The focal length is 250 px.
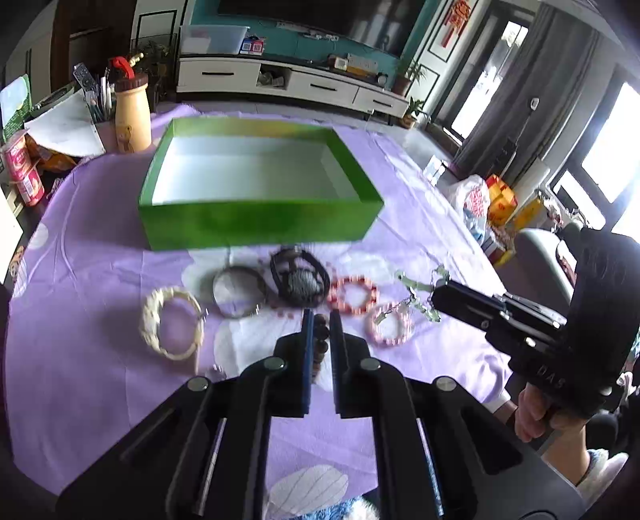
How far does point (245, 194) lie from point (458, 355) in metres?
0.368

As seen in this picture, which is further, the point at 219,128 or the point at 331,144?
the point at 331,144

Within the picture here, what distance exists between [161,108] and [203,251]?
1.762m

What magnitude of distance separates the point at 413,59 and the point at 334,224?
2.582 m

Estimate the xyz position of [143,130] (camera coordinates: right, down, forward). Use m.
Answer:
(-0.309, -0.216, 0.308)

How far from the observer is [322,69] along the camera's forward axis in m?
1.511

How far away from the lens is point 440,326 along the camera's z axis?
292mm

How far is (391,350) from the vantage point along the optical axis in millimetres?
252

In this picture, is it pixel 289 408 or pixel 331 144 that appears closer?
pixel 289 408

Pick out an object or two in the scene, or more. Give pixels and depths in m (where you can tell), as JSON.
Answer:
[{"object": "silver bangle", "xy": [238, 290]}, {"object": "chair", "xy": [536, 260]}, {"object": "pink bead bracelet", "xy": [390, 328]}, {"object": "open green box", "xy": [256, 192], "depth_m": 0.340}, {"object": "purple cloth", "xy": [100, 240]}, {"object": "red bead bracelet", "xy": [352, 294]}]

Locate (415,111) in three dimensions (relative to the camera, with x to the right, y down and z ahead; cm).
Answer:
(105.7, -156.9, 225.3)

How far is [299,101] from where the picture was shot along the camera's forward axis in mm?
1725

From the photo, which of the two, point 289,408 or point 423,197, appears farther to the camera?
point 423,197

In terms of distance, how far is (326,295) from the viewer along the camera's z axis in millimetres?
261

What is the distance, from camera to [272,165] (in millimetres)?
392

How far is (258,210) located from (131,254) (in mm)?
161

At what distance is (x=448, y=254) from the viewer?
398mm

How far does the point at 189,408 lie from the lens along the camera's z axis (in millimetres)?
53
